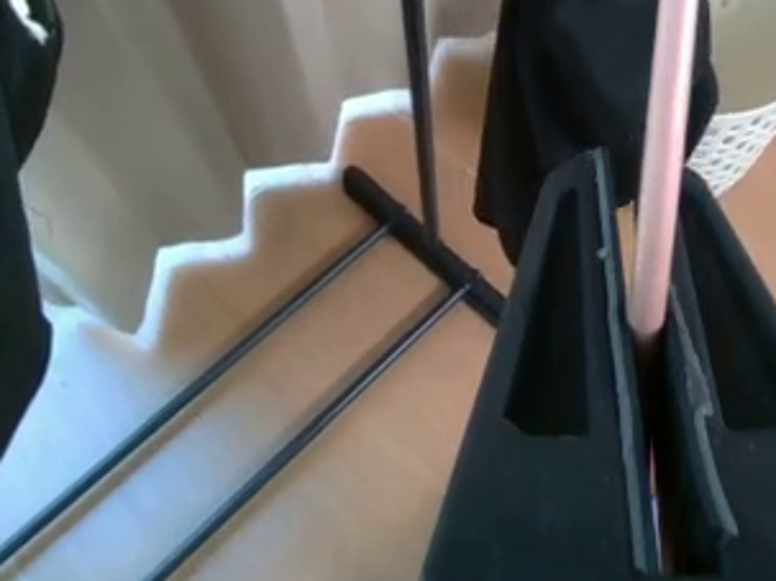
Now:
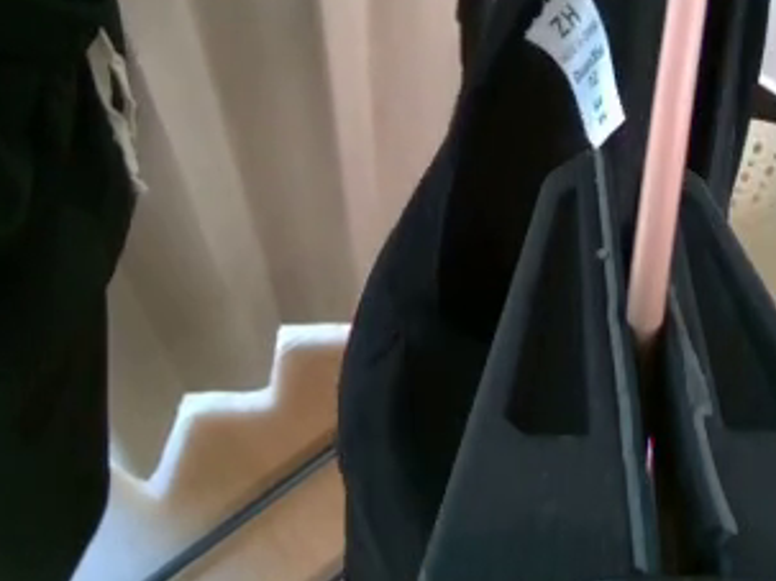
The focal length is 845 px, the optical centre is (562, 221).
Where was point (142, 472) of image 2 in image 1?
[127, 326]
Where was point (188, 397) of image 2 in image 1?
[162, 251]
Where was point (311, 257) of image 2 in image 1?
[265, 97]
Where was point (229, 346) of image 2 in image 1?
[193, 197]
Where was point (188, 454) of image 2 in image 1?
[171, 305]
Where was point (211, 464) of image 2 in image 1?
[195, 312]
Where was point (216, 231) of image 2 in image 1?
[156, 76]
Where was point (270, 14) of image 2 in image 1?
out of view
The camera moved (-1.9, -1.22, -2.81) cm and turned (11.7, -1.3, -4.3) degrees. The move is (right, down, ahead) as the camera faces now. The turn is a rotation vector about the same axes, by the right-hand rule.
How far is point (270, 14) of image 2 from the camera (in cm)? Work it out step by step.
Match in image 1: out of view, so can't triangulate
Estimated depth ≈ 89.8 cm
